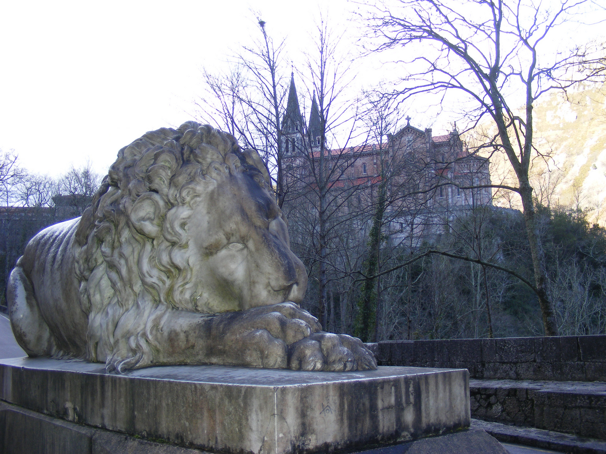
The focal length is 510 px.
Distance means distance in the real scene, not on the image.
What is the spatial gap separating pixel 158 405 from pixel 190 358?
473 mm

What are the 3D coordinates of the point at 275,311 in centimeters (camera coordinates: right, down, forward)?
(-14, 42, 254)

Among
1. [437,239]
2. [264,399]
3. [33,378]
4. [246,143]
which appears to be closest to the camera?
[264,399]

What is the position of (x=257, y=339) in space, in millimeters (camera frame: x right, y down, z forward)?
(-214, 535, 2400)

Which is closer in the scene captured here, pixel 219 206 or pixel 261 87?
pixel 219 206

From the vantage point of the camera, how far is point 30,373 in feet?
10.8

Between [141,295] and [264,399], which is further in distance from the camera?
[141,295]

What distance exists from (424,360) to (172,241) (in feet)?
21.9

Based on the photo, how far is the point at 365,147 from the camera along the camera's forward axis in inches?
534

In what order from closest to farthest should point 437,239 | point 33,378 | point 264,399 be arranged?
point 264,399 < point 33,378 < point 437,239

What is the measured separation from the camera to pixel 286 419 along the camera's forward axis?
1785 millimetres

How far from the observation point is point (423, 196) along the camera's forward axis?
14305 millimetres

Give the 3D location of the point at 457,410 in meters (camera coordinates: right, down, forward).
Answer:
(0.71, 0.84, 2.33)

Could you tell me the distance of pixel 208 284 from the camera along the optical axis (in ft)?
9.65

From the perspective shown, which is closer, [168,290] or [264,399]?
[264,399]

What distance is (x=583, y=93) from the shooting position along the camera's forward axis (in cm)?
1261

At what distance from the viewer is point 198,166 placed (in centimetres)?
310

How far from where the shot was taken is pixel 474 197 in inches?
709

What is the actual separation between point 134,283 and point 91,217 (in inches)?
23.0

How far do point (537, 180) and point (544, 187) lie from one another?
4.48 m

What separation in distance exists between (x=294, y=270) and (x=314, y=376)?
104cm

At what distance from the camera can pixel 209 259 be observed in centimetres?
297

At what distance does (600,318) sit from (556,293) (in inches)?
118
